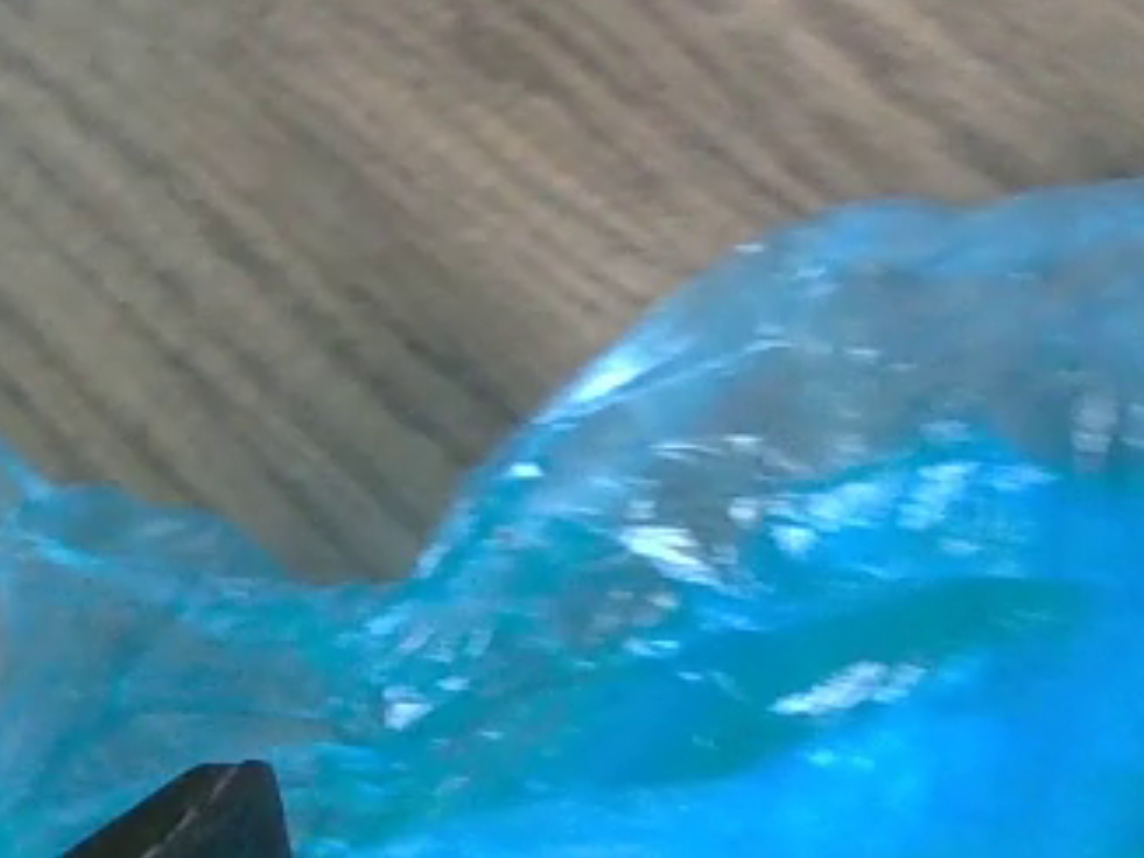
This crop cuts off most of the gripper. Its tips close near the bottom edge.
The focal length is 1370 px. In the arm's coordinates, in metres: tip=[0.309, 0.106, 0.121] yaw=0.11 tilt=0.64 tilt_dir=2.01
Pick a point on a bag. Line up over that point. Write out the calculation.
Bag: pixel (918, 569)
Where the gripper would land: (843, 750)
Gap right in the picture ≈ 0.009 m
Gap up in the picture ≈ 0.019 m
Picture right, in the arm's axes = (cos(yaw), sin(yaw)) = (cos(0.11), sin(0.11)) = (0.994, 0.110)
Picture up, in the arm's axes = (-sin(yaw), cos(yaw)) = (-0.110, 0.994)
Move = gap right × picture right + gap up × picture up = 0.009 × (0.994, 0.110) + 0.019 × (-0.110, 0.994) = (0.007, 0.020) m
Goal = tip + move = (0.309, 0.106) + (0.007, 0.020) = (0.316, 0.126) m
Distance to move = √(0.007² + 0.020²) = 0.021 m
Lined up already (within 0.02 m)? 0.021 ≥ 0.02, so no
